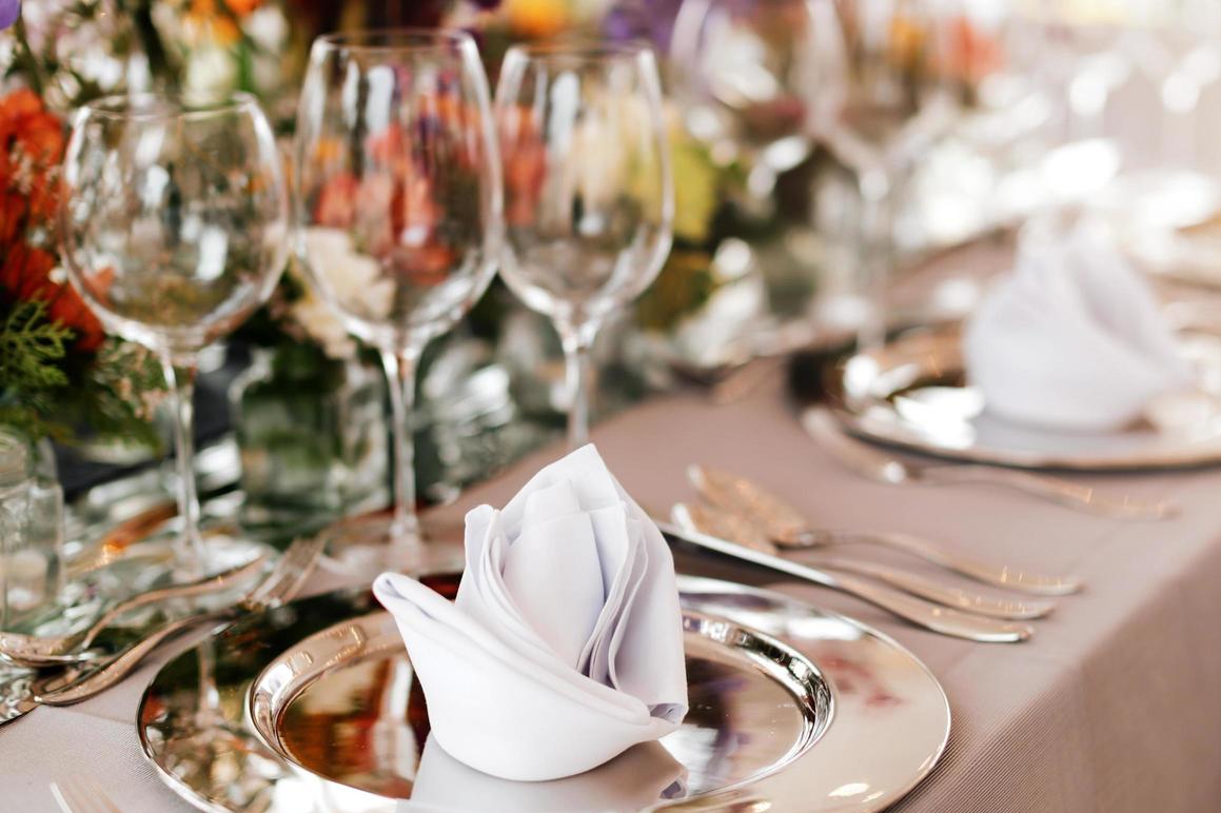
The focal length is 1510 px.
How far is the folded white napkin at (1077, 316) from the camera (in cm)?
116.0
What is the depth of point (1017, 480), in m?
1.068
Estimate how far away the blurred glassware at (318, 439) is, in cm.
102.5
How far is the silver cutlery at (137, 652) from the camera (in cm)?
77.8
